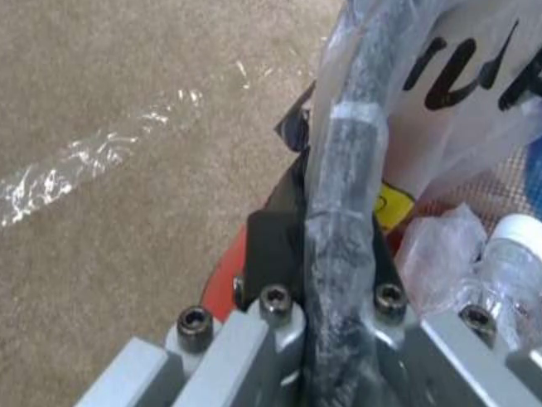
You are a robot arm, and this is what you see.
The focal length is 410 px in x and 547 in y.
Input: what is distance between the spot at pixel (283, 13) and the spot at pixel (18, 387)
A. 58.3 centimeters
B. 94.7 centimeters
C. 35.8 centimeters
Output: A
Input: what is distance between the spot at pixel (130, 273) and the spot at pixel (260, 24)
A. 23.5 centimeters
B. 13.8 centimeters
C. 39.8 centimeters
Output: C
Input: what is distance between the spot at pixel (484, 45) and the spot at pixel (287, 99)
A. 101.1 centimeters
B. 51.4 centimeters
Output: B
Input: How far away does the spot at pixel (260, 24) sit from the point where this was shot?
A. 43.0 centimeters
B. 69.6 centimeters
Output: B
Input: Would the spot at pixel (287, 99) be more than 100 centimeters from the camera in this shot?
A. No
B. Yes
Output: A
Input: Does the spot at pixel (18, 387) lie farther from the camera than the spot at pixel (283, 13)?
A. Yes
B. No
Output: B
